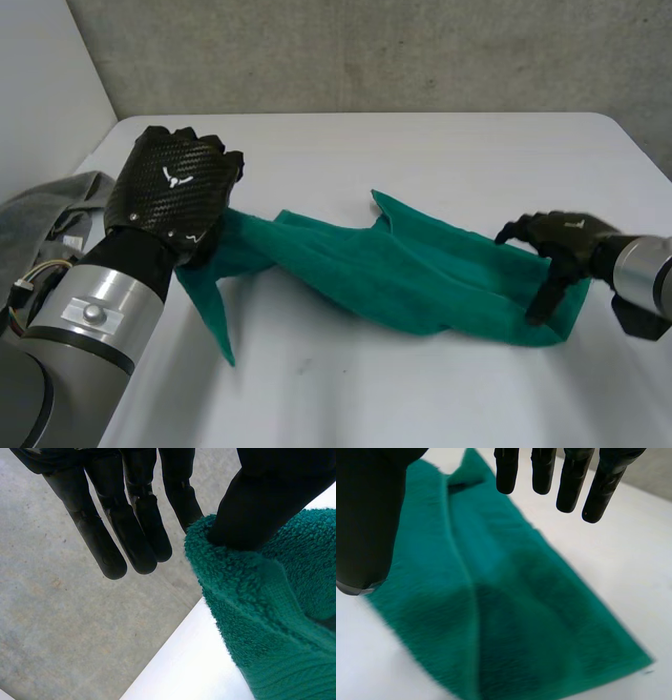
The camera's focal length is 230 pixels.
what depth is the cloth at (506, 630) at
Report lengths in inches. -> 7.6 inches.
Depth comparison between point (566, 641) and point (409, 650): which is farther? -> Point (566, 641).
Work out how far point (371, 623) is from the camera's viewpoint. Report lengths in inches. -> 6.7 inches.
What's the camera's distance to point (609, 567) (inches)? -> 11.1 inches.
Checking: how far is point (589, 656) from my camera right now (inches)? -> 7.4 inches.
